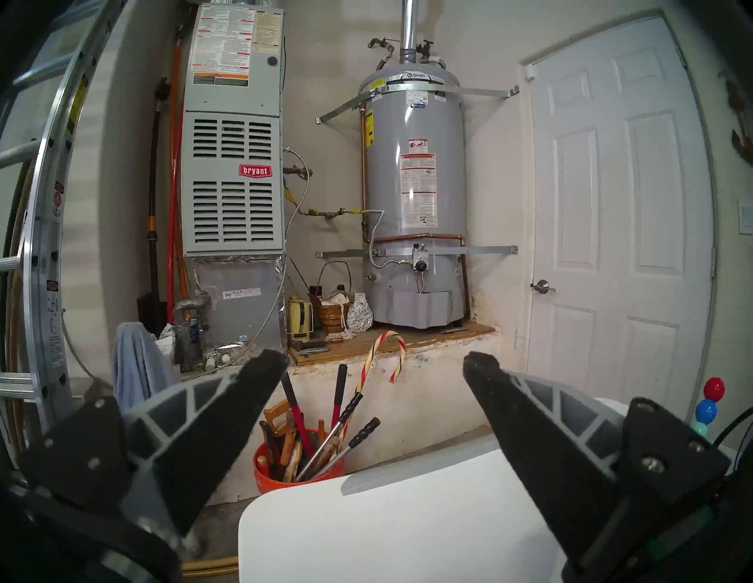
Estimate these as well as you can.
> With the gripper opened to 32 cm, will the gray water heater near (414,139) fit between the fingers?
Nope.
